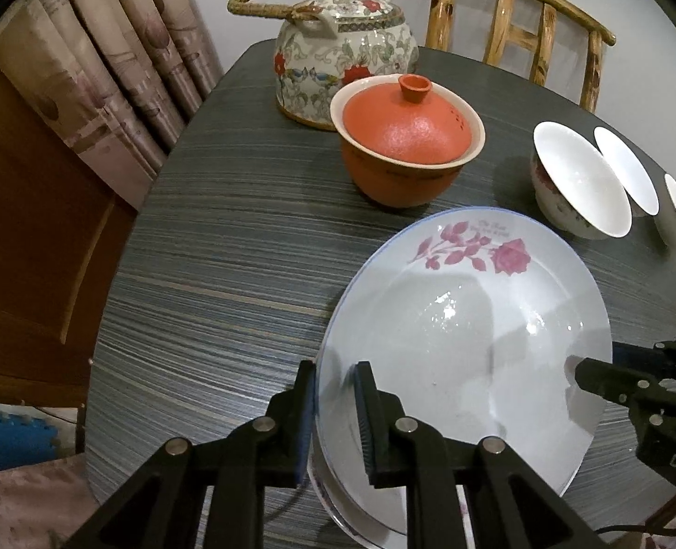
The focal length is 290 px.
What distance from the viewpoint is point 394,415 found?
0.080 metres

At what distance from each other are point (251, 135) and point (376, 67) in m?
0.127

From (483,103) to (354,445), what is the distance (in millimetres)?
339

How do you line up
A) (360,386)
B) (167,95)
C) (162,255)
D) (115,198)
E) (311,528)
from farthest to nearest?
1. (115,198)
2. (167,95)
3. (162,255)
4. (311,528)
5. (360,386)

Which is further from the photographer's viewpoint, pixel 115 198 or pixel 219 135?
pixel 115 198

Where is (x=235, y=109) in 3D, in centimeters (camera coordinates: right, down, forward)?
(-10.3, -16.8, 24.3)

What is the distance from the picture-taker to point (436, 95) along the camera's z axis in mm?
138

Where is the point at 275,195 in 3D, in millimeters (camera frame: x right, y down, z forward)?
(-47, -61, 210)

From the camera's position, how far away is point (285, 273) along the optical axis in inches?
7.55

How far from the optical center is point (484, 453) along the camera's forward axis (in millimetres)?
59

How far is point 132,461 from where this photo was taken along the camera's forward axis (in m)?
0.147

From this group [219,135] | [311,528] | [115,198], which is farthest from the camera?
[115,198]

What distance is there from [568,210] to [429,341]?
133mm

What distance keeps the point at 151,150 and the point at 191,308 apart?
0.516 metres

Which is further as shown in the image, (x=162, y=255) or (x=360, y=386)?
(x=162, y=255)

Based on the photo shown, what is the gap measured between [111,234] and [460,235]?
0.835 m

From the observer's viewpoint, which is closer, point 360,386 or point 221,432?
point 360,386

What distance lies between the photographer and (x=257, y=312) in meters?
0.184

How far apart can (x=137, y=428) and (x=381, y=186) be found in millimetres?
246

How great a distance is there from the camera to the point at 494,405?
139mm

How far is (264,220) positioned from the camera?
204 millimetres

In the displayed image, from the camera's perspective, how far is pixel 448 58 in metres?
0.277

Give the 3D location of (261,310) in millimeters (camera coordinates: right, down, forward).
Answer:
(-51, 23, 184)
